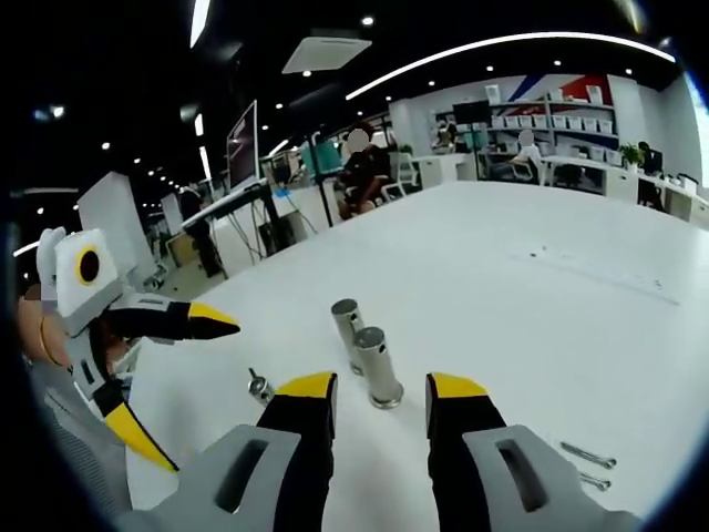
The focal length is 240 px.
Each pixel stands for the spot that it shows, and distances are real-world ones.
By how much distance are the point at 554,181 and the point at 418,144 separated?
349.4cm

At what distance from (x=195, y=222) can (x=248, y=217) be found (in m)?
1.397

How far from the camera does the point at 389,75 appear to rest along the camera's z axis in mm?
3433

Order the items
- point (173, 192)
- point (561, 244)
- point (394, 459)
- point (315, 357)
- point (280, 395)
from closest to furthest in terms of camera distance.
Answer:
1. point (280, 395)
2. point (394, 459)
3. point (315, 357)
4. point (561, 244)
5. point (173, 192)

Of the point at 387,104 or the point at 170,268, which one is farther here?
the point at 387,104

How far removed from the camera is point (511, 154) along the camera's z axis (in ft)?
12.470

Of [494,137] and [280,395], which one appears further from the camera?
[494,137]

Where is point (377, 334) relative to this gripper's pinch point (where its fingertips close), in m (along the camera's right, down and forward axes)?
(0.001, -0.026, 0.005)

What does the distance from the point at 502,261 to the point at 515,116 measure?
17.001ft

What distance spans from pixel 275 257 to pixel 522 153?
4.040 metres

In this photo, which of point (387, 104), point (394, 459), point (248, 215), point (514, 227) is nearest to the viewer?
point (394, 459)

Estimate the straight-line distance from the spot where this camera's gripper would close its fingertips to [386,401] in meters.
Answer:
0.038

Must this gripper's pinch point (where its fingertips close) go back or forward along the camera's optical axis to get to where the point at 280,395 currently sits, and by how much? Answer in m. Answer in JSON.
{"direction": "back", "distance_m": 0.041}

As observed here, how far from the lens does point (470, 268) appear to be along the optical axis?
0.290m

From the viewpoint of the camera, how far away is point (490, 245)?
1.102 feet

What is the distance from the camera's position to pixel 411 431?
0.419 feet

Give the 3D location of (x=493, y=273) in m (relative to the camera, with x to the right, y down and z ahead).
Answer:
(0.157, 0.003, 0.267)

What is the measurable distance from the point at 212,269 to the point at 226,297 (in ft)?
11.053

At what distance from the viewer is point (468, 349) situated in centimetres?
17.9

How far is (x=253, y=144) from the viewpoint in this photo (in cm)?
51.4

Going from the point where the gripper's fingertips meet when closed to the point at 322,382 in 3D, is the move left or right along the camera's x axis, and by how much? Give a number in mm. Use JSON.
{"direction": "left", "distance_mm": 24}

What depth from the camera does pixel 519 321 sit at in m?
0.186

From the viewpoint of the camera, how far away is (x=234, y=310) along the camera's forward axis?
32.6 cm

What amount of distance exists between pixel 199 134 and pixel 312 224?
3372 mm

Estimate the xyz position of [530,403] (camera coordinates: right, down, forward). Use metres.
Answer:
(0.111, 0.092, 0.115)

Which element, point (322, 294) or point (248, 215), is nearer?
point (322, 294)

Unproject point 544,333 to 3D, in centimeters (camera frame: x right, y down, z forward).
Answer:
(15.8, 5.6, 16.4)
